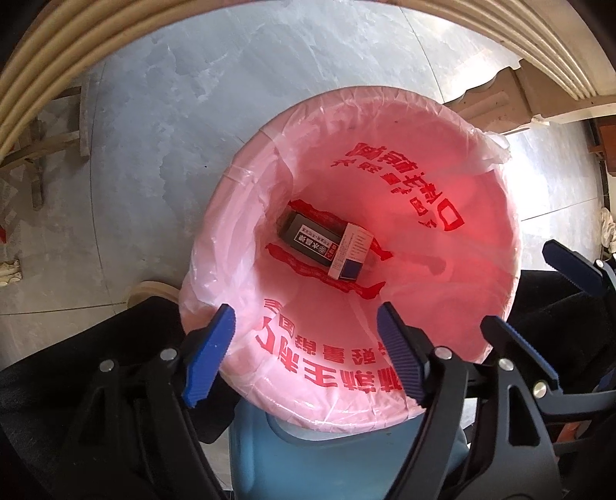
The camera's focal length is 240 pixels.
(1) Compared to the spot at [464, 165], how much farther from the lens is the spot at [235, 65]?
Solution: ~18.7 centimeters
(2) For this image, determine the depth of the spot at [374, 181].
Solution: ~27.4 centimeters
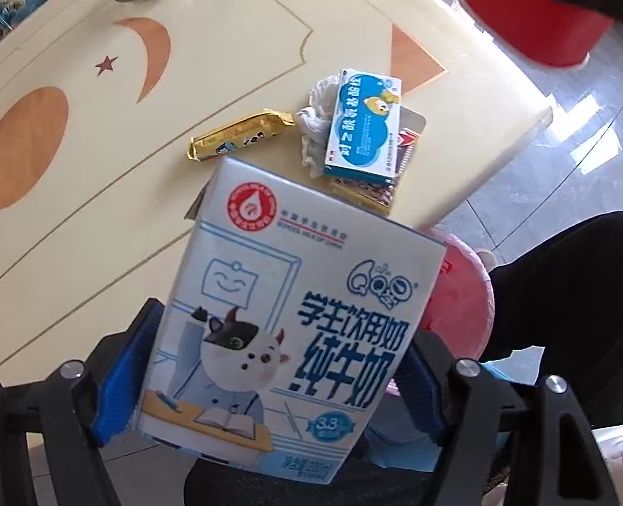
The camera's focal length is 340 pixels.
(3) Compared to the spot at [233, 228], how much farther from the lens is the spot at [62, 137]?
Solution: ~25.3 centimeters
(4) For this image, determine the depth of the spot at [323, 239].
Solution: ~7.8 centimeters
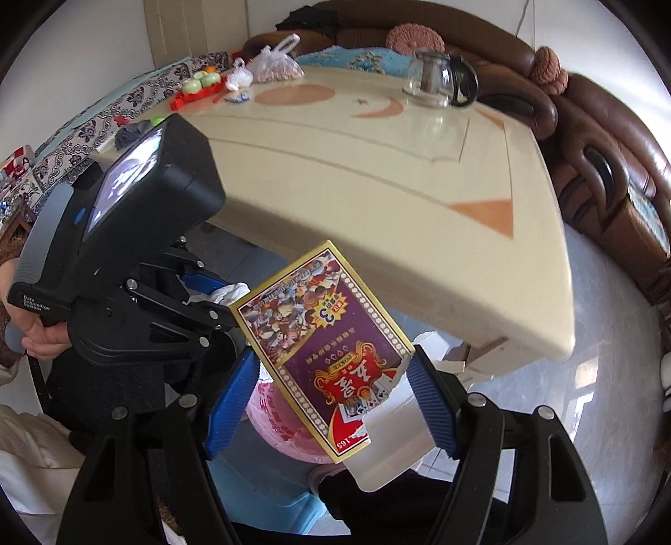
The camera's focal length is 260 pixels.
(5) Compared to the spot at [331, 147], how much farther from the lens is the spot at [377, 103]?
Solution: ~12.1 centimeters
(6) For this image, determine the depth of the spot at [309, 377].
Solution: ~10.5 centimeters
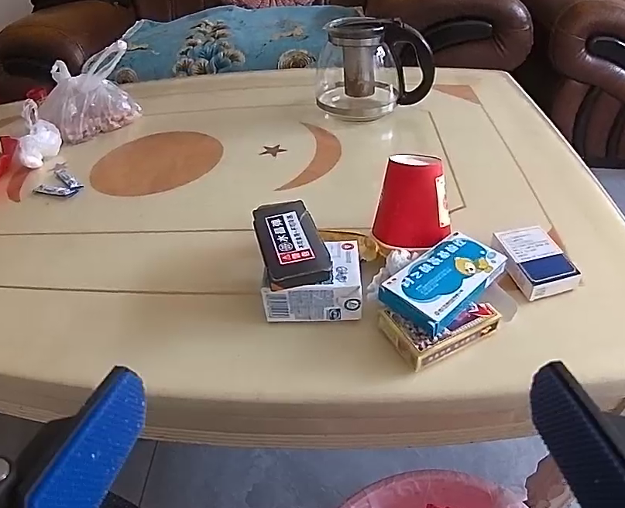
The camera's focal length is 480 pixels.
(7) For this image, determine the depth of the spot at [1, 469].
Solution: ~6.9 centimeters
